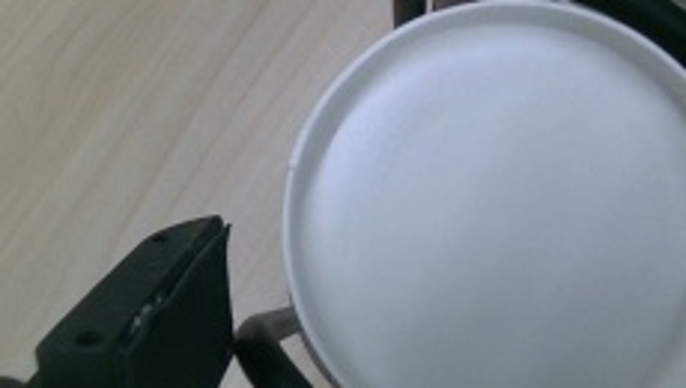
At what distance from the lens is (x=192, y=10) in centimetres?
24.5

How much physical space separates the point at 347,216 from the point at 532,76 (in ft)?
0.09

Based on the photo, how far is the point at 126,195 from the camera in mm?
234

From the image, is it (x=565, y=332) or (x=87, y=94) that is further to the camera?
(x=87, y=94)

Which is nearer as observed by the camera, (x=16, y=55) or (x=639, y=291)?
(x=639, y=291)

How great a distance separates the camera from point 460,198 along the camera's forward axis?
7.4 centimetres

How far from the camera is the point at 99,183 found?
0.24 m

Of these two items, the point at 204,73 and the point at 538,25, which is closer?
the point at 538,25

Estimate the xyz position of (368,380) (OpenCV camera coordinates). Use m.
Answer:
(0.003, 0.022, 0.075)

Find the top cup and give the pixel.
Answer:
(520, 231)

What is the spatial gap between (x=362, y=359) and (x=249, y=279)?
6.11 inches

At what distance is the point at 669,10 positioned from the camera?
0.09m

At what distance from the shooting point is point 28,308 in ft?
0.75

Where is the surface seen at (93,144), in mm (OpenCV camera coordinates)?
(-88, -17, 238)

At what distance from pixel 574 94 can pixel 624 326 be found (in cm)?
2.7

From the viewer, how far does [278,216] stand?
23.0 cm

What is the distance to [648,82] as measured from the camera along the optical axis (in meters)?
0.07
